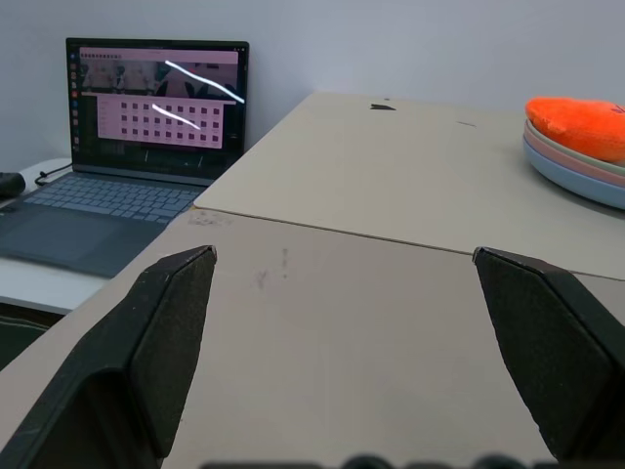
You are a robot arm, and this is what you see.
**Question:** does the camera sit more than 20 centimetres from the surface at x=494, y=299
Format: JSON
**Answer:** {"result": false}

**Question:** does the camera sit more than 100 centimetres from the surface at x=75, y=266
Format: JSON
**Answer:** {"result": false}

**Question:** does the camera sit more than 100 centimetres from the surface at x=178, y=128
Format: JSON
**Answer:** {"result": false}

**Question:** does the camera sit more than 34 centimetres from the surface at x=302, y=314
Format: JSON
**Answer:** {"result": false}

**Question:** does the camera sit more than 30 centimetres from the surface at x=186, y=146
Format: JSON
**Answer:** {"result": true}

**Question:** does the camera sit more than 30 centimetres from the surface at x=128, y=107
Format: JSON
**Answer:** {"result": true}

